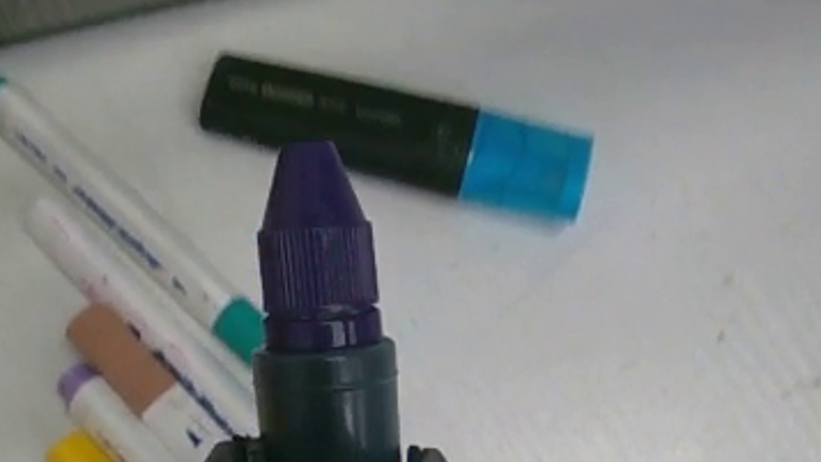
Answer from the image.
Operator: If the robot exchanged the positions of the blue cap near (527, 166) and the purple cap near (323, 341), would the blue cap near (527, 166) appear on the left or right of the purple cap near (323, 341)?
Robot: Left
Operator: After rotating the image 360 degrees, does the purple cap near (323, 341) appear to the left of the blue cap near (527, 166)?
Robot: Yes
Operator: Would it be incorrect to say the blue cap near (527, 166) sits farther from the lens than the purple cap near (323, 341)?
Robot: No
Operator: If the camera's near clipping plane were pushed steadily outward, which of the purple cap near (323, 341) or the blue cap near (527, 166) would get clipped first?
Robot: The purple cap
